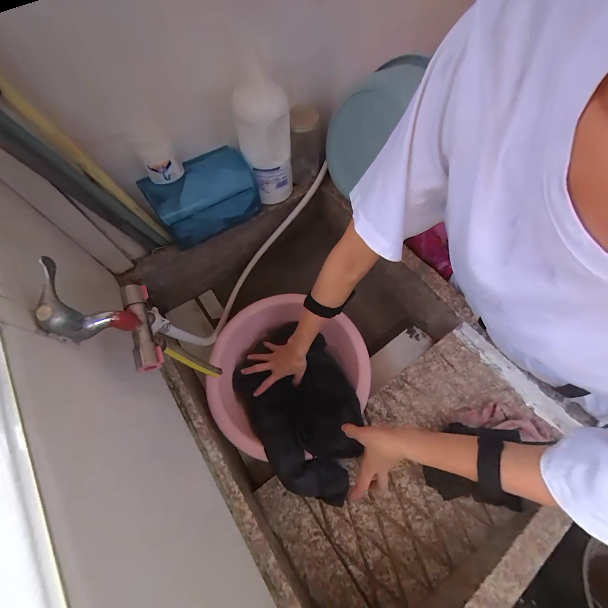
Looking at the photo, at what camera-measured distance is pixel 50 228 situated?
422 mm

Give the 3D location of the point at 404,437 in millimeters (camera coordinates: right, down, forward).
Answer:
(149, 198, 392)

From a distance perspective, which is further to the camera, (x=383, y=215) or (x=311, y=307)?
(x=311, y=307)

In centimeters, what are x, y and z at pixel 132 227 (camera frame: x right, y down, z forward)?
(-34.1, -15.2, 52.5)

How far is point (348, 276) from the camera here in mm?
422

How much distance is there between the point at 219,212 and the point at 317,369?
0.405 metres

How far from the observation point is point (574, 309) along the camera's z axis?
0.203 metres

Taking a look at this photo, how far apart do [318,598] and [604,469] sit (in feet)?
1.588

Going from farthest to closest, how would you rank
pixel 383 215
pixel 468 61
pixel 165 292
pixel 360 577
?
pixel 165 292 → pixel 360 577 → pixel 383 215 → pixel 468 61

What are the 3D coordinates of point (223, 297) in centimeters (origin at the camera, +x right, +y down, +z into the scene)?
(-25.2, -2.0, 82.8)

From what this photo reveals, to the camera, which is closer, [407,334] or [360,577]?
[360,577]

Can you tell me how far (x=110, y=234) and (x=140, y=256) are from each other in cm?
9.2

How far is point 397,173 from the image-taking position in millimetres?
279

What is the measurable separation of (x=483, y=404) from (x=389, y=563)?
1.057ft

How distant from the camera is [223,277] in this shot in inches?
30.44

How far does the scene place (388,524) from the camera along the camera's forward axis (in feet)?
1.540

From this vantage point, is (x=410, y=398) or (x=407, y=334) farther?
(x=407, y=334)

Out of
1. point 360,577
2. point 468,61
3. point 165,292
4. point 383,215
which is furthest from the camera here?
point 165,292

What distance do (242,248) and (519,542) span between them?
0.781m

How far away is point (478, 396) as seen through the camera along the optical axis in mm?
514

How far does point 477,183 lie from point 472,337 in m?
0.409

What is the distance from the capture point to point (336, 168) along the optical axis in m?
0.641

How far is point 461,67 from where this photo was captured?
0.651ft
